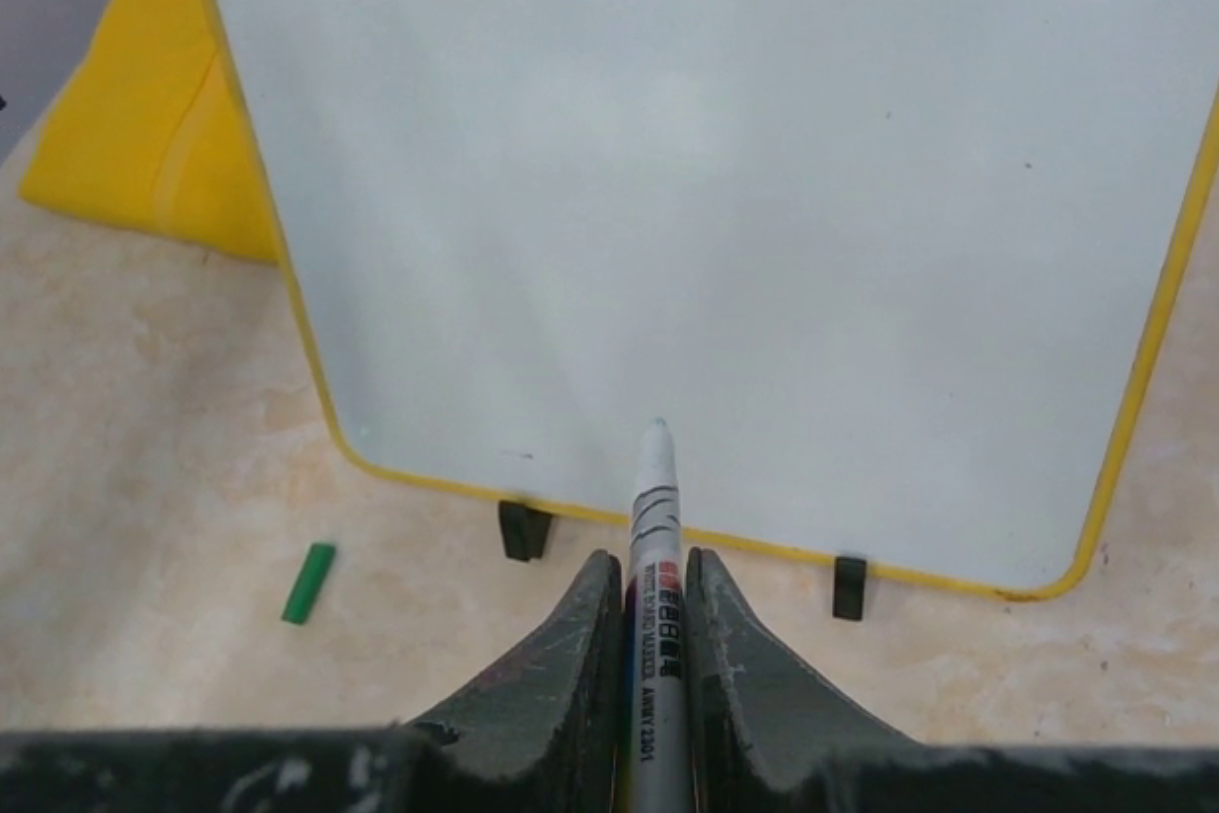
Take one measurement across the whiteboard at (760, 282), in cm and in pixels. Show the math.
True span ≈ 33.9 cm
Endpoints: (294, 282), (1160, 282)
Span in pixels = 1160 - 294 = 866 px
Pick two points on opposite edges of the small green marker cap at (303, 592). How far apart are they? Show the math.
True span ≈ 4.2 cm
Endpoints: (291, 623), (325, 543)
Span in pixels = √((325 - 291)² + (623 - 543)²) = 87 px
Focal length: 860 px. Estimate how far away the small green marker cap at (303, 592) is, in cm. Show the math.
Depth = focal length · true span / span in pixels = 860 · 4.2 / 87 = 41.5 cm
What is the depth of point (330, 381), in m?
0.404
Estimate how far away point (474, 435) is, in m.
0.393
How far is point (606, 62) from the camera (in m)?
0.281
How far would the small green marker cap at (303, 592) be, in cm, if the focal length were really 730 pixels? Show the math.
Depth = focal length · true span / span in pixels = 730 · 4.2 / 87 = 35.2 cm
